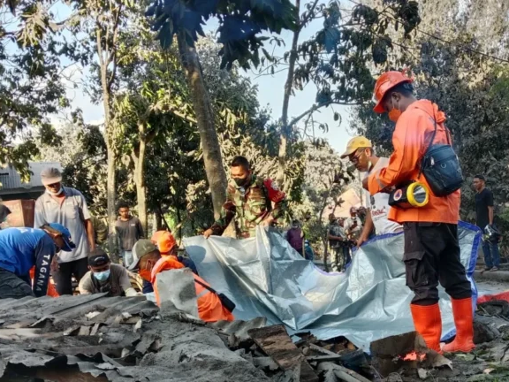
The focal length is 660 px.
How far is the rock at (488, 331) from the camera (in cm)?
435.5
